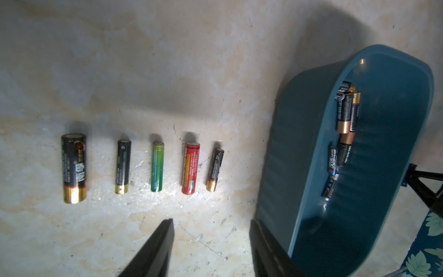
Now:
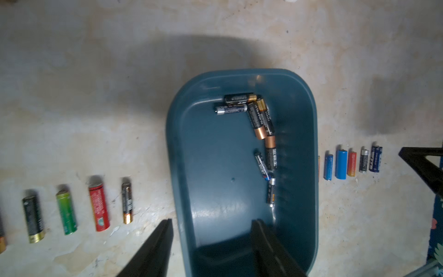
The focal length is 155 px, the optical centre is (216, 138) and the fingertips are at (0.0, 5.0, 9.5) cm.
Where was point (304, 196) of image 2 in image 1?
[375, 197]
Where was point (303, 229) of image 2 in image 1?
[362, 228]
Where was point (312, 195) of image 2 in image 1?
[390, 197]
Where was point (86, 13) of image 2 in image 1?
out of view
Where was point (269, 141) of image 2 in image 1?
[347, 137]
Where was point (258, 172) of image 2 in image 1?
[325, 165]
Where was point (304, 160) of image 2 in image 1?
[388, 162]
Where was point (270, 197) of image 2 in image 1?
[329, 192]
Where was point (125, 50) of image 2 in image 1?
out of view
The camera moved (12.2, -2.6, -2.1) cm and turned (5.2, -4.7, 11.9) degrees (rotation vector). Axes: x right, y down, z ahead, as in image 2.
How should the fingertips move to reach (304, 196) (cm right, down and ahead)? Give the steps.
Match in image 1: (375, 197)
Lens distortion: small
With the camera's turn undone = (375, 197) rotated by (-5.2, 4.7, -11.9) degrees = (421, 180)
Parallax in x = 421 - 304 = 117 px
Pixels from centre = 421 - 216 = 205 px
Depth = (focal length * move right - pixels from centre * move ahead) / parallax = (155 * 12.2 - 205 * (-2.1)) / 117 = (1891 - (-430.5)) / 117 = 2321.5 / 117 = 19.8 cm
Right of the camera ~ 11.4 cm
Down from the camera ~ 6.9 cm
Offset = (right, down, depth) - fingertips = (11.4, 6.9, 19.8) - (0.0, 5.0, 9.5) = (11.4, 1.9, 10.3) cm
Between the fingers? no
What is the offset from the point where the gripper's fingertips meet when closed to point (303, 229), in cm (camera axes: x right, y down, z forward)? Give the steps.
Match in image 1: (362, 228)
Lens distortion: small
With the camera's turn undone = (362, 228) rotated by (-5.2, 4.7, -11.9) degrees = (417, 218)
Parallax in x = 417 - 303 = 114 px
Pixels from centre = 417 - 216 = 201 px
Depth = (focal length * move right - pixels from centre * move ahead) / parallax = (155 * 12.2 - 201 * (-2.1)) / 114 = (1891 - (-422.1)) / 114 = 2313.1 / 114 = 20.3 cm
Right of the camera ~ 11.6 cm
Down from the camera ~ 11.1 cm
Offset = (right, down, depth) - fingertips = (11.6, 11.1, 20.3) - (0.0, 5.0, 9.5) = (11.6, 6.1, 10.8) cm
Between the fingers? no
